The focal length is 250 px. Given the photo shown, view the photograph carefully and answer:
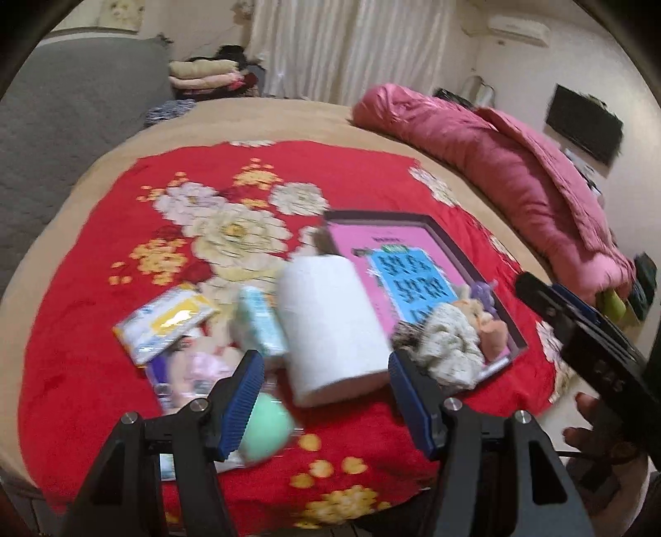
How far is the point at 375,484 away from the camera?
0.184 metres

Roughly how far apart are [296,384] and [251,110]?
1310 mm

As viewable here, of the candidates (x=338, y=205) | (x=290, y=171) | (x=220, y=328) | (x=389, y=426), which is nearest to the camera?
(x=389, y=426)

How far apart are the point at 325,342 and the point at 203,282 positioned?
0.627 feet

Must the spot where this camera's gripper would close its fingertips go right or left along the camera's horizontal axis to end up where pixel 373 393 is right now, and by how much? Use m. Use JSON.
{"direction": "right", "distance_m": 0.045}

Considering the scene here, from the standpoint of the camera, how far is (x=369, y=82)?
6.993 ft

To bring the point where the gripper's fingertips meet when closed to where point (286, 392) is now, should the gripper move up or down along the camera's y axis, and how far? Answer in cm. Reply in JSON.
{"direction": "down", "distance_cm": 6.3}

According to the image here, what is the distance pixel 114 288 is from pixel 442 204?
2.260 feet

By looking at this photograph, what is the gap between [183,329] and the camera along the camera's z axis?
9.07 inches

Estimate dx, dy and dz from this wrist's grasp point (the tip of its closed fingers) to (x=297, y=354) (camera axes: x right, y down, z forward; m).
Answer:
(-0.024, 0.017, 0.063)

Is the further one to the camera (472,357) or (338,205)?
(338,205)

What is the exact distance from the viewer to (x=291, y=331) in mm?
206

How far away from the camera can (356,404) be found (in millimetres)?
225

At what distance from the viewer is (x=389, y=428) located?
21.1 centimetres

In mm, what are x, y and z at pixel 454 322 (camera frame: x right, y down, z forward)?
(136, 36, 248)

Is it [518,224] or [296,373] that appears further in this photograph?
[518,224]

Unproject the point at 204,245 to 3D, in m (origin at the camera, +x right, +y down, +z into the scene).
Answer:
(-0.181, -0.063, 0.337)

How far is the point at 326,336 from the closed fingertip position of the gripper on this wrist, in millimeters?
63

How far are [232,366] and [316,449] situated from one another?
0.104 metres

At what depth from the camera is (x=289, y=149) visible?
59.4 centimetres

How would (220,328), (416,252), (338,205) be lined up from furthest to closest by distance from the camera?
(338,205), (416,252), (220,328)

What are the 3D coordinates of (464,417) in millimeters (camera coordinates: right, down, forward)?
(45, 42, 67)

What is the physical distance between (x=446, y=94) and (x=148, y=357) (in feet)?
12.036

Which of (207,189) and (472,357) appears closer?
(472,357)

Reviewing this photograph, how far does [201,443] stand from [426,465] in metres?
0.232

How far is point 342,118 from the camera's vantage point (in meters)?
1.087

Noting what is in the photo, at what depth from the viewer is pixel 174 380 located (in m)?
0.166
